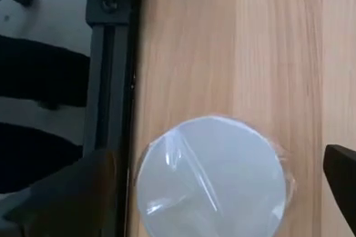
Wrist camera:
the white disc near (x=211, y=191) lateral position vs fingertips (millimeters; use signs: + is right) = -6
